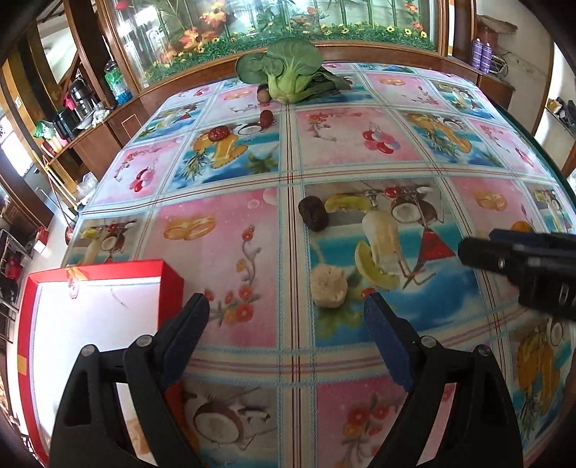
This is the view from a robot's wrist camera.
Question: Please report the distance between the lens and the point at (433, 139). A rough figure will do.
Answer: around 20 cm

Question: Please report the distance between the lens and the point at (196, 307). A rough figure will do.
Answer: around 9 cm

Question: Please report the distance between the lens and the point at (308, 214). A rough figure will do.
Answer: around 15 cm

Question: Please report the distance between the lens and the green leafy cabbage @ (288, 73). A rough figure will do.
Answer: around 24 cm

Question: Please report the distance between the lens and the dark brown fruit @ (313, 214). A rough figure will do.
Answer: around 15 cm

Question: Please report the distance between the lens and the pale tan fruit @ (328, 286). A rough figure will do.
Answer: around 12 cm

